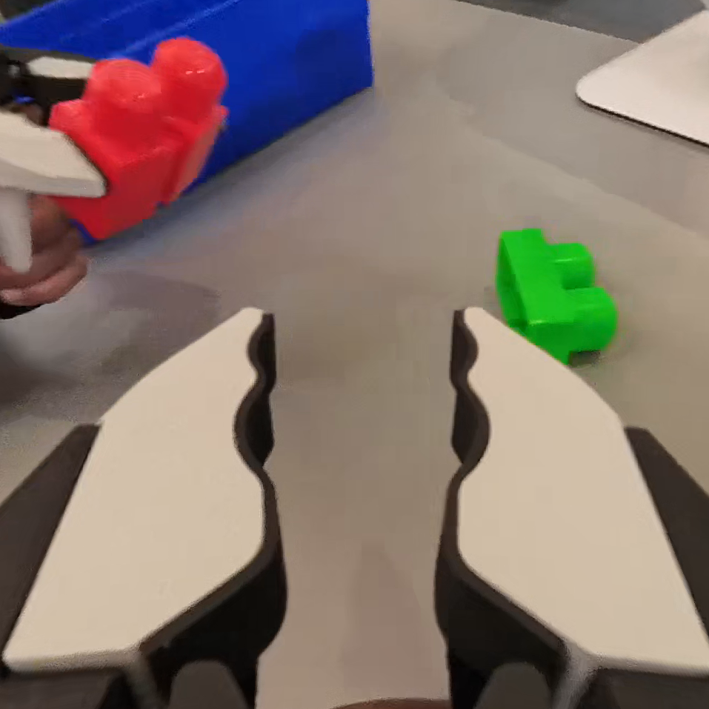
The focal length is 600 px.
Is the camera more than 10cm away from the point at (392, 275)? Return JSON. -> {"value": true}
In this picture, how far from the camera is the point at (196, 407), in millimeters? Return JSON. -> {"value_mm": 96}
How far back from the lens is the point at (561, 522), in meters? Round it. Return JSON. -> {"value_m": 0.08}
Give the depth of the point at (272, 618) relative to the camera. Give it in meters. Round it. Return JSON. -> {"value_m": 0.08}
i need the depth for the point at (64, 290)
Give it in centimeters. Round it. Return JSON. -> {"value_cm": 31}
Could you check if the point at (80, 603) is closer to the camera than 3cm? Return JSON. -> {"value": false}
